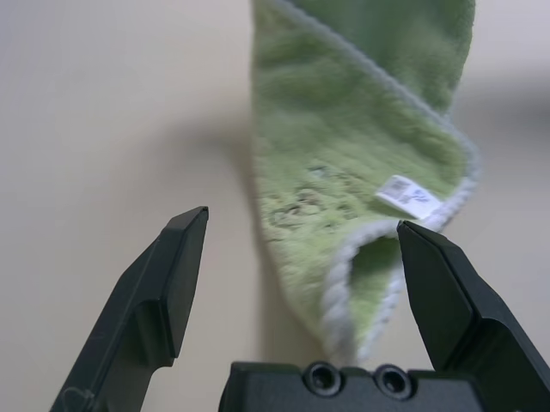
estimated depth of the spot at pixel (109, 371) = 64 millimeters.
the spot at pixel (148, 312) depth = 79 millimeters.
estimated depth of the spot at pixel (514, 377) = 73 millimeters.
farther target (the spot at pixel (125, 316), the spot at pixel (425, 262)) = The spot at pixel (425, 262).
